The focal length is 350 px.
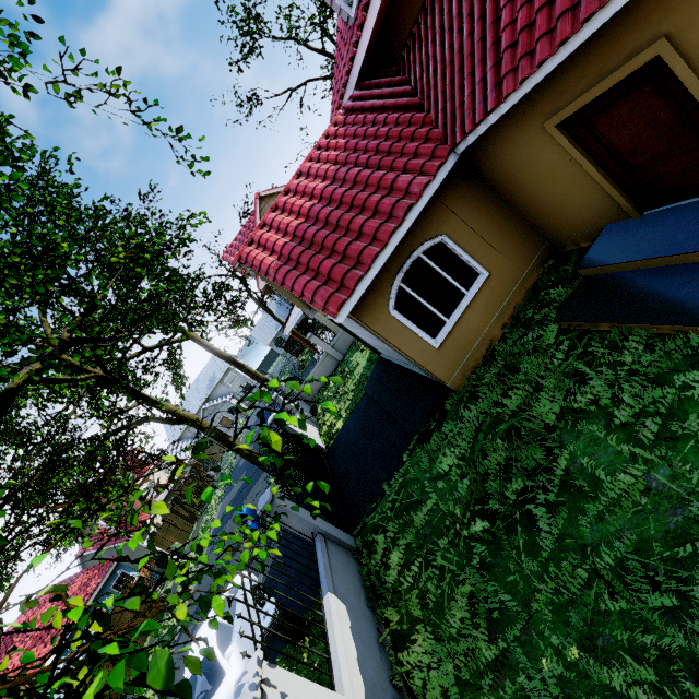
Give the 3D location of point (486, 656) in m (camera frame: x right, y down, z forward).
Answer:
(1.59, 3.56, 4.04)

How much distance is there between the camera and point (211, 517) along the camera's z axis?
1036 inches

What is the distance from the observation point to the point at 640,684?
312cm

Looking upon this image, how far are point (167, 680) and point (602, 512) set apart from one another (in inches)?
185

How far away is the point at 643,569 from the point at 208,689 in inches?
414

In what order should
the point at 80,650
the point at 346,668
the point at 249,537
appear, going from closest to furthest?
the point at 80,650 → the point at 249,537 → the point at 346,668

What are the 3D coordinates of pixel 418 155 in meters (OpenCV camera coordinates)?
(1.40, -3.92, 7.07)

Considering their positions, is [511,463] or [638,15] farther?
[511,463]

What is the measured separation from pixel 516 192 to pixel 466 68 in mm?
2403

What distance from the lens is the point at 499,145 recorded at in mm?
6254

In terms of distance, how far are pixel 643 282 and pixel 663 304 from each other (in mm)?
635

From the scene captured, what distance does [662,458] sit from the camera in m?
3.66

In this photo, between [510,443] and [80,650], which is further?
[510,443]

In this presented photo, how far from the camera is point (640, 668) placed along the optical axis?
9.63 feet

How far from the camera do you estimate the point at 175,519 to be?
96.6ft

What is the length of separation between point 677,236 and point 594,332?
1.61 meters

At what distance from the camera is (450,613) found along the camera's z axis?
470cm

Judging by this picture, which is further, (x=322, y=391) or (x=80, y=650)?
(x=322, y=391)

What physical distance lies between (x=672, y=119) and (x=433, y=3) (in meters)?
5.16

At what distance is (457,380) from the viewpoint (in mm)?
7715

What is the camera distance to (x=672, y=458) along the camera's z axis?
356cm

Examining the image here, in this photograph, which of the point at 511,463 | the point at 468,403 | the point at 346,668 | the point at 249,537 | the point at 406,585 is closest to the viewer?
the point at 249,537

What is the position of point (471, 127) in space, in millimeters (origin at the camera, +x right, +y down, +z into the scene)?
(2033, -3711, 5836)
